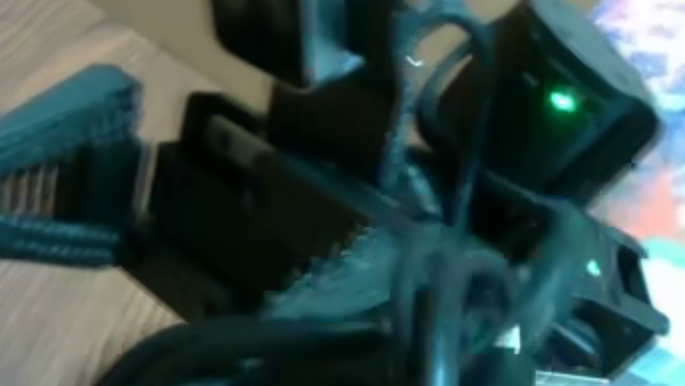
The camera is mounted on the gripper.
(1) In the actual world, the spot at pixel (200, 353) is how far from the spot at pixel (289, 134)?
a: 5.4 centimeters
b: 9.8 centimeters
Solution: b
(2) Need to know the nearer one: the spot at pixel (202, 186) or the spot at pixel (8, 327).
a: the spot at pixel (202, 186)
b: the spot at pixel (8, 327)
Solution: a
(3) What distance is the spot at pixel (269, 44) from the camera at?
a: 8.9 centimeters
b: 17.9 centimeters
c: 4.5 centimeters
d: 2.2 centimeters
Solution: b
(4) What depth would a depth sensor at the camera report for the spot at pixel (200, 353)?
a: 4.2 centimeters
b: 21.5 centimeters
c: 12.5 centimeters
d: 7.3 centimeters
Solution: c
(5) Guess how far the spot at pixel (198, 267) is from the lens.
a: 220.2 centimeters
b: 46.9 centimeters
c: 101.6 centimeters
d: 21.6 centimeters
Solution: d
(6) How far does the spot at pixel (20, 164) lie from the point of view of this shot?
a: 8.7 centimeters
b: 19.2 centimeters
Solution: b
(7) Compute the depth of the spot at pixel (289, 134) in camera coordinates.
a: 42.4 centimeters
b: 5.1 centimeters
c: 21.0 centimeters
d: 10.4 centimeters
Solution: c
(8) The spot at pixel (198, 267) to the spot at pixel (269, 44), how far?
a: 14.5 centimeters
b: 7.8 centimeters
Solution: b
